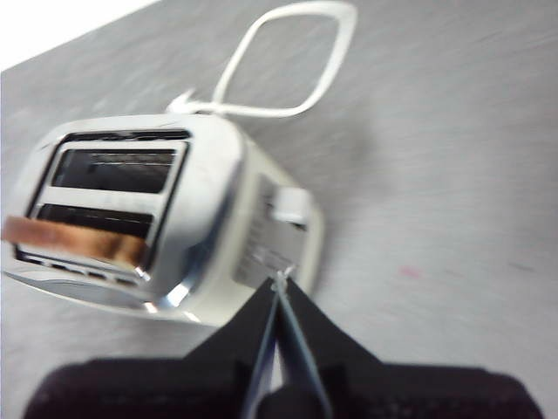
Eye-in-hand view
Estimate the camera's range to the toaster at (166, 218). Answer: Approx. 0.274 metres.
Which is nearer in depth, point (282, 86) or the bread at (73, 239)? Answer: The bread at (73, 239).
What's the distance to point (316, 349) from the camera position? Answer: Approx. 0.085 metres.
